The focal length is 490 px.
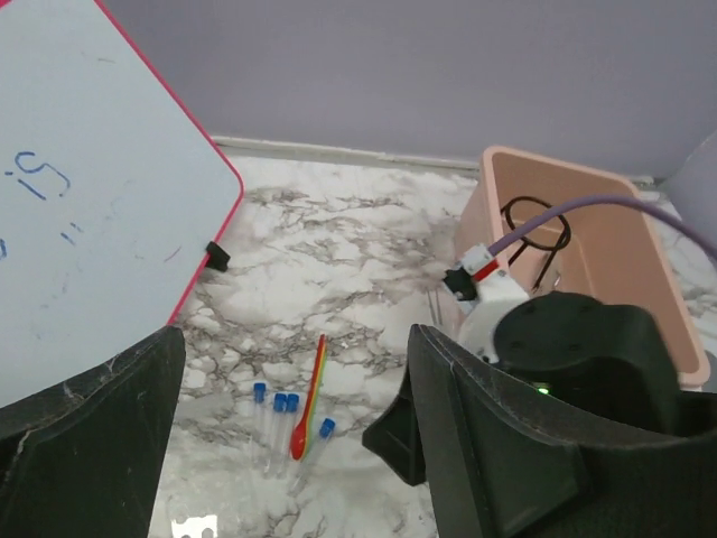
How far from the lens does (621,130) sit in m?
0.844

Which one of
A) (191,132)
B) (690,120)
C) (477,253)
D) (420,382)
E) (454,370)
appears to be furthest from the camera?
(690,120)

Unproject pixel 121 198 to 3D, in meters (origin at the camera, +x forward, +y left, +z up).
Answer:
(0.464, 0.235, 0.069)

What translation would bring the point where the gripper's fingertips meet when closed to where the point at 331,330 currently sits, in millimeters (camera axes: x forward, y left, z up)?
(425, 15, -52)

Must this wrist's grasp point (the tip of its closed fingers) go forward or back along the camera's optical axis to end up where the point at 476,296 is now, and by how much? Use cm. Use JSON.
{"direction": "forward", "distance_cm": 18.4}

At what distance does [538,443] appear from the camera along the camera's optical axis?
0.068m

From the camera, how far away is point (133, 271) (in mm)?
466

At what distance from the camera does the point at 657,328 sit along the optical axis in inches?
9.12

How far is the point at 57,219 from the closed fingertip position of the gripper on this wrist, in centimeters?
36.4

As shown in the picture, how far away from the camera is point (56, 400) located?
8.2 centimetres

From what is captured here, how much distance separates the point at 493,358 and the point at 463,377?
0.516 feet

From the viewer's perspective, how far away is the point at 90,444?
0.081 metres

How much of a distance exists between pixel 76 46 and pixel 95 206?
6.00 inches

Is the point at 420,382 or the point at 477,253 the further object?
the point at 477,253

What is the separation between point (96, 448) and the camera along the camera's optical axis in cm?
8.4

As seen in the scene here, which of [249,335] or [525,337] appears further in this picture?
[249,335]

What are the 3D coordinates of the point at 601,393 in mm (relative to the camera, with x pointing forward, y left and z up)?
(224, -108, -56)

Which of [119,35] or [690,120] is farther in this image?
[690,120]

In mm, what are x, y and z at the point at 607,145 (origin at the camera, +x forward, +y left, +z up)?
(866, -427, 213)

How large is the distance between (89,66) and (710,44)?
0.818m

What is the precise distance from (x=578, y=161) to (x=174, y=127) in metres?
0.697

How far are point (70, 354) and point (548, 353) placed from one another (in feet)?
1.254

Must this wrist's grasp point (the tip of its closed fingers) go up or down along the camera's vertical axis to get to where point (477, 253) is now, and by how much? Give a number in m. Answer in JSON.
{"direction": "up", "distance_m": 0.031}

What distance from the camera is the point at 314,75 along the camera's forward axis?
66.5 cm

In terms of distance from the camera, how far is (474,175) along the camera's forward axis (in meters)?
0.811

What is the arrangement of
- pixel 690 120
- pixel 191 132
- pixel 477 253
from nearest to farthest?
1. pixel 477 253
2. pixel 191 132
3. pixel 690 120

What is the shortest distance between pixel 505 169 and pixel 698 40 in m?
0.362
